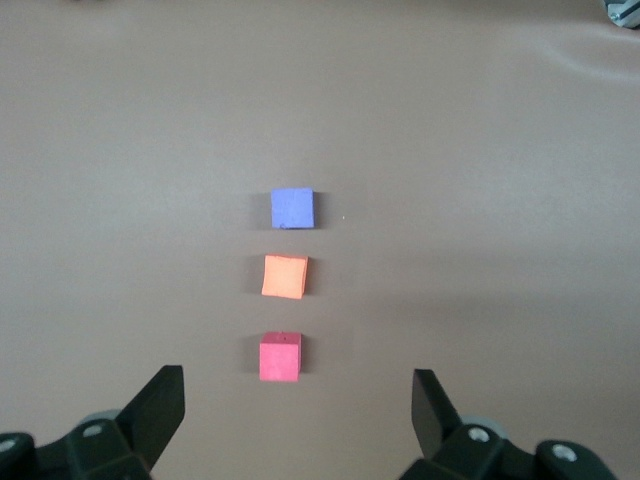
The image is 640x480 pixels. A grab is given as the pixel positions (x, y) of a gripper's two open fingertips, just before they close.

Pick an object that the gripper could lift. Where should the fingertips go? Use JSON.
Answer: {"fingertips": [[268, 208], [319, 208]]}

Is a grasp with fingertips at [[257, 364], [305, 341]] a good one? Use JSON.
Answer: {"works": true}

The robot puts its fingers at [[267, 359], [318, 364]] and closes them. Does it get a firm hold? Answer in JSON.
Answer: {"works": false, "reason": "finger_hits_object"}

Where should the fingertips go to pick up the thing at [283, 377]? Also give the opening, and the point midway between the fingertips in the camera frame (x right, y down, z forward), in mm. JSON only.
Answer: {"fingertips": [[257, 354], [305, 355]], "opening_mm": 79, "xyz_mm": [-68, 181, 629]}

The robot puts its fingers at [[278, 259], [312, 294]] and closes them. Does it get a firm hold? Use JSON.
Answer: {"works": false, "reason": "finger_hits_object"}

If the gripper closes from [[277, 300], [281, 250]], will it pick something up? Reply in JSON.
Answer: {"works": true}

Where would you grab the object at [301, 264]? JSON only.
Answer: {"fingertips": [[259, 273], [310, 278]]}

